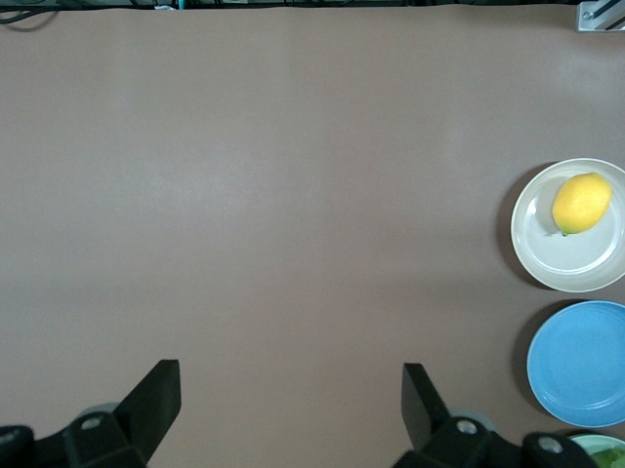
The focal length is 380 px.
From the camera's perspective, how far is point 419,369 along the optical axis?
0.467ft

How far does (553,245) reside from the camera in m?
0.568

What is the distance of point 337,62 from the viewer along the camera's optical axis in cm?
57.3

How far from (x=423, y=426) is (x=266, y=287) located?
0.497 m

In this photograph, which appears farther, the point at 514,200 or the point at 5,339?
the point at 5,339

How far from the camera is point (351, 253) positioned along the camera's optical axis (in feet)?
1.948

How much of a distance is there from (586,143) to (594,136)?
0.015 m

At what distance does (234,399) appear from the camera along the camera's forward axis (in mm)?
619

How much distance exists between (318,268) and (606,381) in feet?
1.577

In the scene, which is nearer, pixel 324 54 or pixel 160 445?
pixel 324 54

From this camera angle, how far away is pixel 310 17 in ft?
1.870

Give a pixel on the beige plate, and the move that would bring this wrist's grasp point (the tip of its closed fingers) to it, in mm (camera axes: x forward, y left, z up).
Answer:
(547, 249), offset (404, -361, 46)

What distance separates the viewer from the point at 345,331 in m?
0.603

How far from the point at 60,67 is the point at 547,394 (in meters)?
0.921

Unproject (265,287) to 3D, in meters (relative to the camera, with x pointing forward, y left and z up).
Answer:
(0.604, 0.080, -0.078)

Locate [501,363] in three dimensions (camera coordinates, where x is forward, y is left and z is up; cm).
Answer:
(59.5, -29.4, -19.8)

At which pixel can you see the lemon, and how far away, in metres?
(581, 203), 0.511 metres

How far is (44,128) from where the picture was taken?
0.601 m

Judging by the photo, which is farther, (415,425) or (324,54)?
(324,54)
